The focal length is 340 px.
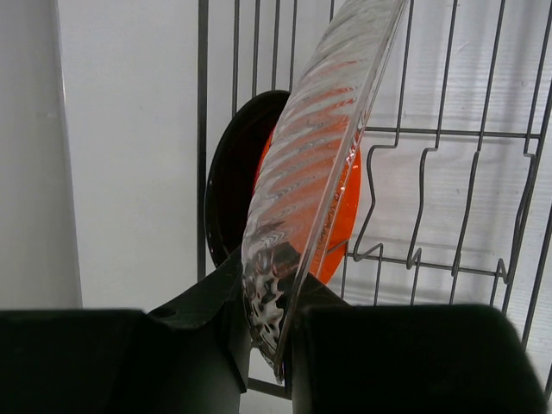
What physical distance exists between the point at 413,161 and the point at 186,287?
270 millimetres

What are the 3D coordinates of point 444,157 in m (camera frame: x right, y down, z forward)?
(0.140, -0.046, 0.282)

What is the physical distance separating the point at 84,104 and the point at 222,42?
7.01 inches

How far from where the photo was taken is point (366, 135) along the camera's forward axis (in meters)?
0.296

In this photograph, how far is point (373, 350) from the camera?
0.104 feet

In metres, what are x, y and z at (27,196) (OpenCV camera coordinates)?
(-0.299, -0.019, 0.397)

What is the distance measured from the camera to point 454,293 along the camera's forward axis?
299mm

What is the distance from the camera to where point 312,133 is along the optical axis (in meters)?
0.101

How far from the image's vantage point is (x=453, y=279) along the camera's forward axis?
0.296 metres

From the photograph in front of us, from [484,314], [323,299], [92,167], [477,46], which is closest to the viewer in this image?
[484,314]

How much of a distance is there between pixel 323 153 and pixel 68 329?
0.079 meters

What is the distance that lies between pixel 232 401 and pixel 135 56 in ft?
1.214

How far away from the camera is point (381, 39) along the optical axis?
0.324 ft

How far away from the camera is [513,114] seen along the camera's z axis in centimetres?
26.3

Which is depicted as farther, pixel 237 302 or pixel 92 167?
pixel 92 167

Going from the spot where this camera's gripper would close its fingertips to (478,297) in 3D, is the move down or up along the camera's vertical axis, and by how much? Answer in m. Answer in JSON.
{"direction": "down", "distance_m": 0.059}

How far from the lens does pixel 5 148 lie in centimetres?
37.0

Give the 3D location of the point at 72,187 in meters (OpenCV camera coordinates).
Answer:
(-0.246, -0.029, 0.401)

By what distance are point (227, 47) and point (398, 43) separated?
0.153m

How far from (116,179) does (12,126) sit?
0.425ft

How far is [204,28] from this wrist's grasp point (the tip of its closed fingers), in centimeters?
15.7

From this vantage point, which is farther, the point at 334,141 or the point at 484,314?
the point at 334,141

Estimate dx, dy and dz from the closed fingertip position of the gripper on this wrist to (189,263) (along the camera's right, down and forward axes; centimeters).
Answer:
(-9.3, 4.1, 22.3)

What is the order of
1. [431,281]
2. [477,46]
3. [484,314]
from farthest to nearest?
[431,281]
[477,46]
[484,314]

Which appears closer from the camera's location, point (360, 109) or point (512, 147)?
point (360, 109)

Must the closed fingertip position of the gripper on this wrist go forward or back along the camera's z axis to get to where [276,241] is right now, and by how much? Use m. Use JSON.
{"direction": "back", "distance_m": 0.051}

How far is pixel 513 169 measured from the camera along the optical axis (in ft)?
0.884
